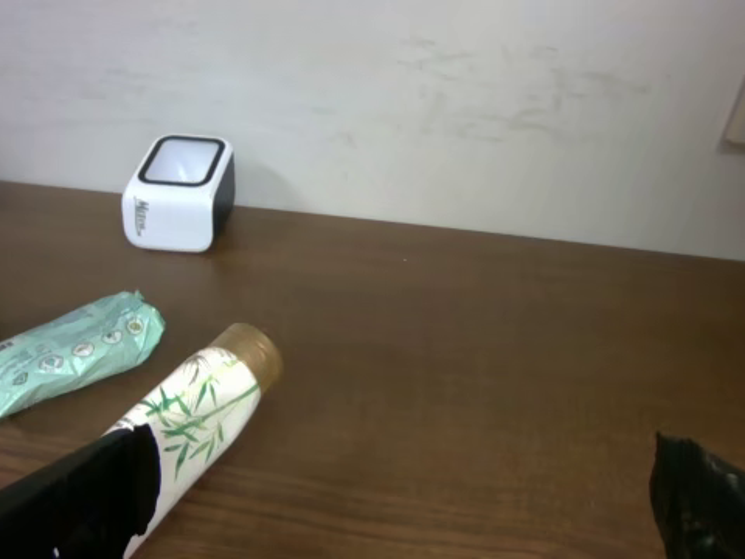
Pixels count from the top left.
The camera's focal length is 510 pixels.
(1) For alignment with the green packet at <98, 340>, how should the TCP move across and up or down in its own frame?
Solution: left 19.8 centimetres / down 10.5 centimetres
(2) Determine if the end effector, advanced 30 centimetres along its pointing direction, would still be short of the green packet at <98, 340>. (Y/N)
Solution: N
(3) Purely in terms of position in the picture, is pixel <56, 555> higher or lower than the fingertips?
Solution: lower
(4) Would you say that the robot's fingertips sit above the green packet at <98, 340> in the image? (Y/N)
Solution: N
